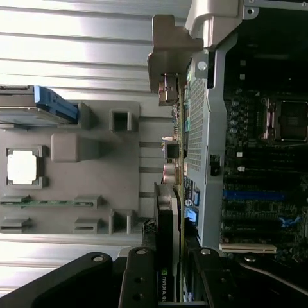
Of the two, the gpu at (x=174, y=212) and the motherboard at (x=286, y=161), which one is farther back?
the motherboard
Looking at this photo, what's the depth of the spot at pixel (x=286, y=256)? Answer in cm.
38.4 centimeters
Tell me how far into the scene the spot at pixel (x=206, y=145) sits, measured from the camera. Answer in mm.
233 millimeters
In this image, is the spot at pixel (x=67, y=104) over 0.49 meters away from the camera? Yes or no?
no
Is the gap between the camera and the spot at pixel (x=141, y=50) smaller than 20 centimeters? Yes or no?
no
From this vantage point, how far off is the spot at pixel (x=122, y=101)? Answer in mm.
395 millimeters
